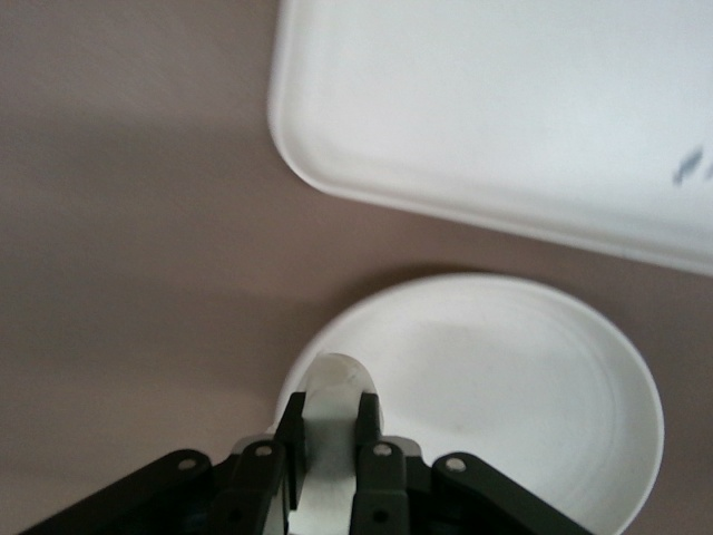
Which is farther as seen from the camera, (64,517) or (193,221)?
(193,221)

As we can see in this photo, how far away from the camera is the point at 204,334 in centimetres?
24.3

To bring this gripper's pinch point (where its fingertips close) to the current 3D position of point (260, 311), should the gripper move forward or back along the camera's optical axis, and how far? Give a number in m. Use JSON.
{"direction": "forward", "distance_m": 0.073}

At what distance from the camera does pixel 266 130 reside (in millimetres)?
208

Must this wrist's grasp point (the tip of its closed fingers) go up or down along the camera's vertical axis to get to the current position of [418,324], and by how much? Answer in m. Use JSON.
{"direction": "up", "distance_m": 0.034}

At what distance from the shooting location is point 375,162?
0.204 meters

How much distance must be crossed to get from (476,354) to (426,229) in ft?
0.245

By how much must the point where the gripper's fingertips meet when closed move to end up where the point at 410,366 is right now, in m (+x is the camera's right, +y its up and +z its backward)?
(0.038, 0.011, -0.074)

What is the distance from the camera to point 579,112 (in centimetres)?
19.3

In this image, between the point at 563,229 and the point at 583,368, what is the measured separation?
0.079 m

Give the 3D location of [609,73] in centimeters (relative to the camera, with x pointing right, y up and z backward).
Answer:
(11.0, 8.8, -18.8)

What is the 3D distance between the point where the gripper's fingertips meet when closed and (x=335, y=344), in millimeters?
67

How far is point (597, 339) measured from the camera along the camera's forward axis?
220 millimetres

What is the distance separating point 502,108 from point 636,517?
25.7cm

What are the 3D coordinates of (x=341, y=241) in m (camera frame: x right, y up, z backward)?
(-0.010, 0.016, -0.222)

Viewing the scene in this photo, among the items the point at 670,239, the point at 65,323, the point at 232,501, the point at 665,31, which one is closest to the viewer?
the point at 232,501

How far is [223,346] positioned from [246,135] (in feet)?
0.381

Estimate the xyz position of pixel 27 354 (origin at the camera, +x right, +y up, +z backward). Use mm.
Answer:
(-198, -49, -254)

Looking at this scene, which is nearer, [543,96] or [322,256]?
[543,96]

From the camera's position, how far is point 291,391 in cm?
24.0

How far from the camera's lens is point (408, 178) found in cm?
20.5

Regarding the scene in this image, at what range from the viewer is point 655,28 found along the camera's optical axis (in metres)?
0.182

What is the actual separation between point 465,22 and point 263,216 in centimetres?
12.9

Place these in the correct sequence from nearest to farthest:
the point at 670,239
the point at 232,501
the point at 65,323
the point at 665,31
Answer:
the point at 232,501 < the point at 665,31 < the point at 670,239 < the point at 65,323

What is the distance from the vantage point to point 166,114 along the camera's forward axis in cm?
20.9

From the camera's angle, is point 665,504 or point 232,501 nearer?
point 232,501

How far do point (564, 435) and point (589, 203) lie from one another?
132mm
